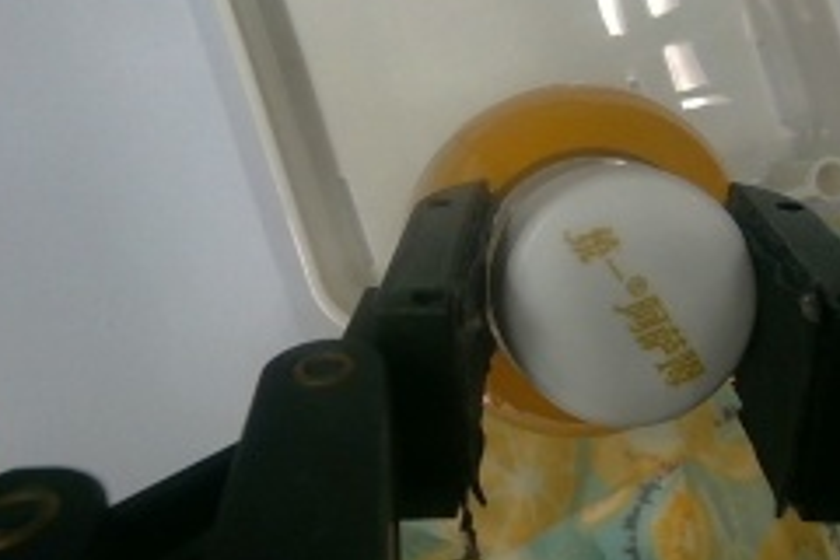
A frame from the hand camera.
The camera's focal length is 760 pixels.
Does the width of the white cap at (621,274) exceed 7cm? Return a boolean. False
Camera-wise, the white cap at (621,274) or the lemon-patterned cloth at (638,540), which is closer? The white cap
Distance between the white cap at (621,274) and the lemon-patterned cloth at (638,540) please 24.3cm
